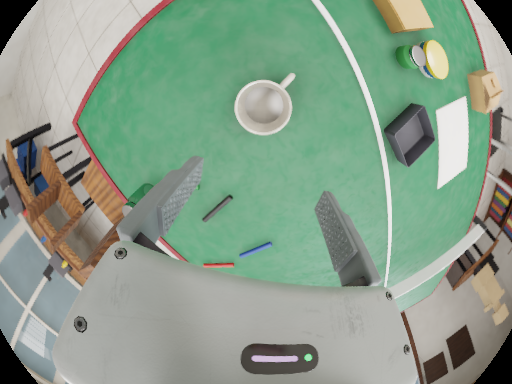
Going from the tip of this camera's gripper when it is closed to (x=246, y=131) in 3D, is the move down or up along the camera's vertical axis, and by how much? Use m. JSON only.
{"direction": "up", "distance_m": 0.124}

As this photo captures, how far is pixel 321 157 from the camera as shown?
0.379m

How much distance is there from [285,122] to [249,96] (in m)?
0.115

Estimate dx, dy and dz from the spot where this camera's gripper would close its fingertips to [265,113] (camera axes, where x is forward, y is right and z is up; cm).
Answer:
(18.6, 1.4, 15.4)

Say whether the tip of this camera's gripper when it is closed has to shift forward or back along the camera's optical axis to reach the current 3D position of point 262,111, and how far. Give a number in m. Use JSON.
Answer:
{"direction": "forward", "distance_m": 0.184}

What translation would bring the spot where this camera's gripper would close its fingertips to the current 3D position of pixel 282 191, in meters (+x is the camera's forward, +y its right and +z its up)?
(0.286, 0.060, -0.005)

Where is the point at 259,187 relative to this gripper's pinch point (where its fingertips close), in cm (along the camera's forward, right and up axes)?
(28.3, 0.3, 0.5)

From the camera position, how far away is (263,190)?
0.433m

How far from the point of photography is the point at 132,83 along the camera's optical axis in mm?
295

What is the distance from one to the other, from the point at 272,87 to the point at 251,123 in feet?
0.261

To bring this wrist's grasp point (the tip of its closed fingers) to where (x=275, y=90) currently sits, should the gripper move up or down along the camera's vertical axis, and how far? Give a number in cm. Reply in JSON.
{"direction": "up", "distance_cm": 19.4}

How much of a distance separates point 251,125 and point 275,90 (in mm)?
93

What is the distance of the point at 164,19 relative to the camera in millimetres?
215

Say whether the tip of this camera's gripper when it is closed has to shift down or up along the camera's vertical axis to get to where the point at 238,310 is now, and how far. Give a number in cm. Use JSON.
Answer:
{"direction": "down", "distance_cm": 3.5}

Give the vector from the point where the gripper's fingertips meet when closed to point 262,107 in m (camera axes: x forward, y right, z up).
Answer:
(0.180, 0.007, 0.165)

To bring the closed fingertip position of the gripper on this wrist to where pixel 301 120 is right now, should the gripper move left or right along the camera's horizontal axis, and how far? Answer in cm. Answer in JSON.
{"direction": "right", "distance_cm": 9.0}

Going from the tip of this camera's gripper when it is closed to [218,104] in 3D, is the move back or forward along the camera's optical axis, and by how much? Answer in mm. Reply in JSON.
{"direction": "forward", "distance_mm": 185}

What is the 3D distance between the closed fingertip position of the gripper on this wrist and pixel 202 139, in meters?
0.283

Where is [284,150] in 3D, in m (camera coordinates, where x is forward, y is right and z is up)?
(0.377, 0.063, 0.092)

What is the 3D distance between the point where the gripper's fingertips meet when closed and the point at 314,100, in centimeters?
27.5
